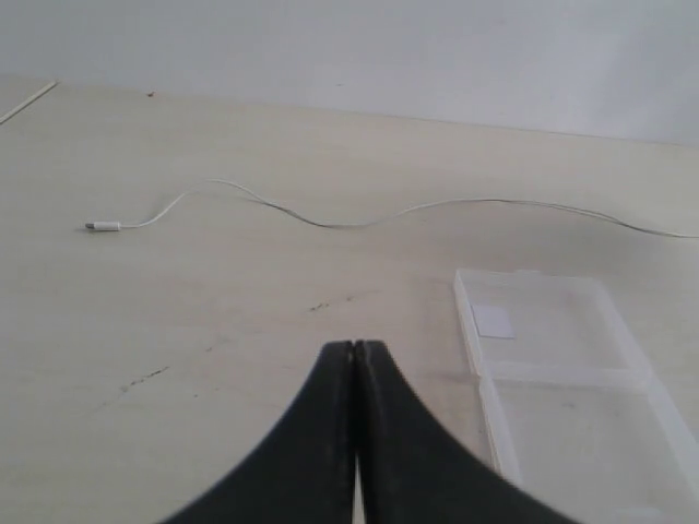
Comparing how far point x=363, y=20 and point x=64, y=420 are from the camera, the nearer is point x=64, y=420.
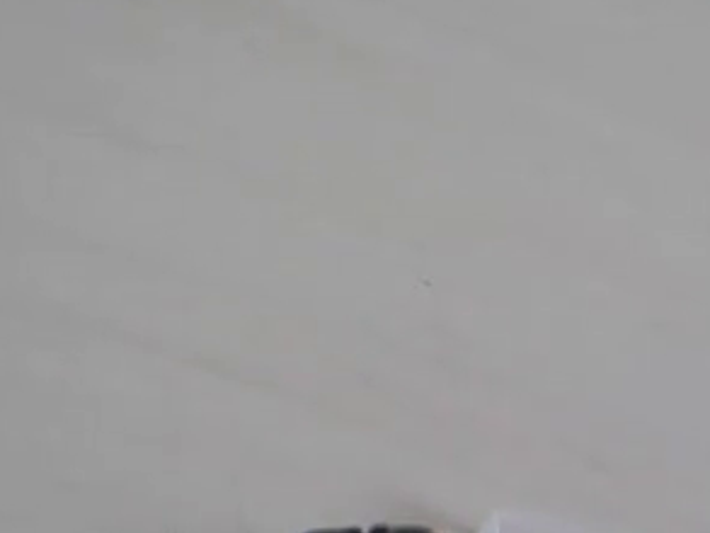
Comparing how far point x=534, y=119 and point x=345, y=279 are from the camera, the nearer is point x=345, y=279.
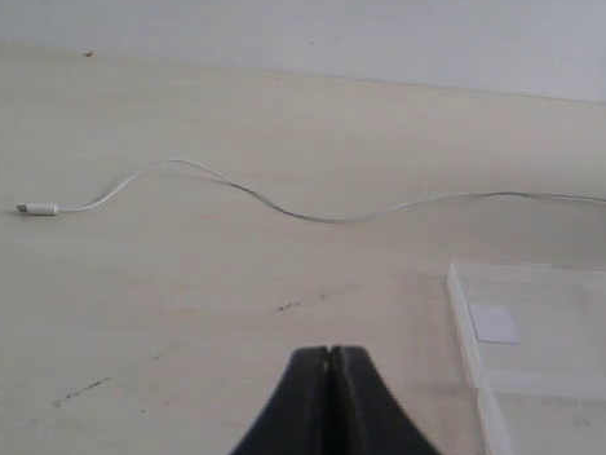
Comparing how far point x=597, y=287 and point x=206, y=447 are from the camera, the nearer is point x=206, y=447.
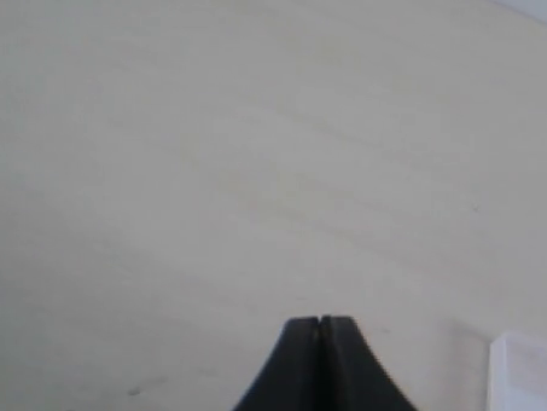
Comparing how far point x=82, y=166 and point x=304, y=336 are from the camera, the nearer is point x=304, y=336.
